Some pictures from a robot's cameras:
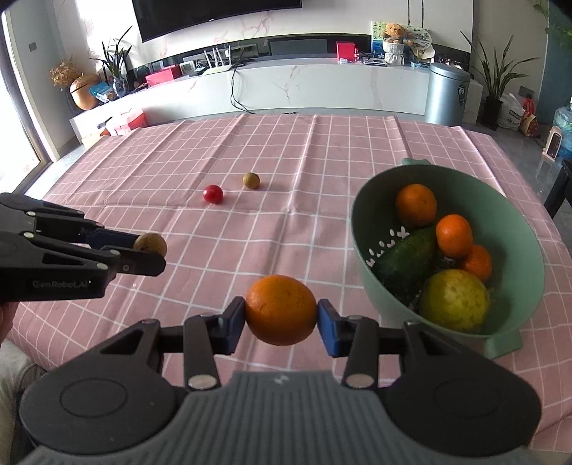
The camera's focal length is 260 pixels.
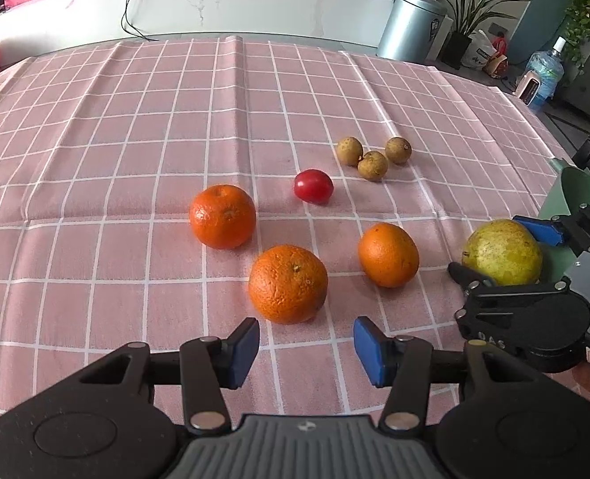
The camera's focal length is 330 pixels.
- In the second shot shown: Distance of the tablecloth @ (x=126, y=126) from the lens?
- About 11.1 inches.
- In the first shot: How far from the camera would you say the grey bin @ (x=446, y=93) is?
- About 44.1 inches.
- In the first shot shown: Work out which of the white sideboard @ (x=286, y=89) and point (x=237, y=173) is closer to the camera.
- Point (x=237, y=173).
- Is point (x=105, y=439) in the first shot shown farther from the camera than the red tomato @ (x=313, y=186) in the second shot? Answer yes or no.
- No.
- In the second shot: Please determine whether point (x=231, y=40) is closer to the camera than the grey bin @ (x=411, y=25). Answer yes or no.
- Yes.
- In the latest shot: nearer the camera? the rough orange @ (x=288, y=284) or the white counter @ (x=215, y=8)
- The rough orange.
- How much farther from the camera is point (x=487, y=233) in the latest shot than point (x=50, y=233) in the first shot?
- 2.9 inches.
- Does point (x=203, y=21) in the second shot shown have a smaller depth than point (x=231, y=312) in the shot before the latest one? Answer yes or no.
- No.
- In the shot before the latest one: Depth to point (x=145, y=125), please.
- About 71.6 inches.
